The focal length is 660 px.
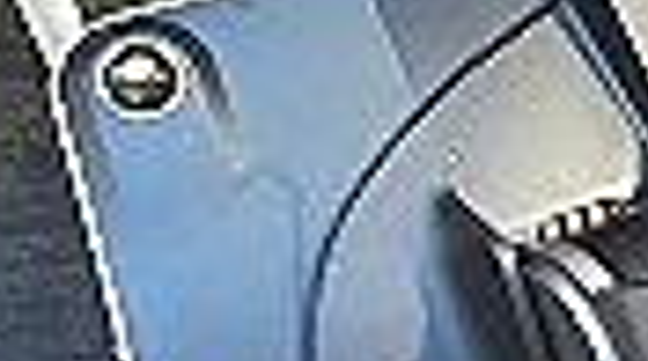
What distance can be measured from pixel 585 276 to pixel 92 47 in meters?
0.324

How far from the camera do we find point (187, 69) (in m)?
0.431

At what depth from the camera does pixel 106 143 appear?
412 millimetres

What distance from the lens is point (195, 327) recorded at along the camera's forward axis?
15.43 inches

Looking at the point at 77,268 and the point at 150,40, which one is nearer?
the point at 150,40

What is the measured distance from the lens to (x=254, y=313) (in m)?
0.399

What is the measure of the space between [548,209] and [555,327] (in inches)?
4.95

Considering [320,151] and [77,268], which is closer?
[320,151]

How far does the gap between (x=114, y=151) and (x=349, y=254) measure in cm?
15.6

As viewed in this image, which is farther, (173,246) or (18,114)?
(18,114)

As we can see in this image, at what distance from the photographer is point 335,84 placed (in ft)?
1.478

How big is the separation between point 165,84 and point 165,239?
0.097 meters

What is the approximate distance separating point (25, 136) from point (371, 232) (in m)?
0.395

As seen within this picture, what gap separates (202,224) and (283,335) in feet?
0.271

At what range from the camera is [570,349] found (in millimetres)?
358

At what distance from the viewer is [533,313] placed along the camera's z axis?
38.0 cm

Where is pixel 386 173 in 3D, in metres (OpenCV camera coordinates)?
(0.042, -0.005, 0.437)

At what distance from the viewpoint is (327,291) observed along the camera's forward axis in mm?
409

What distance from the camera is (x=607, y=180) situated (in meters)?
0.486

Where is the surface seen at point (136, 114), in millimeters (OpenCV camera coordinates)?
(-113, -40, 415)

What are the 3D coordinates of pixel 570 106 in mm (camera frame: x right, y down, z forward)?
(194, -58, 505)
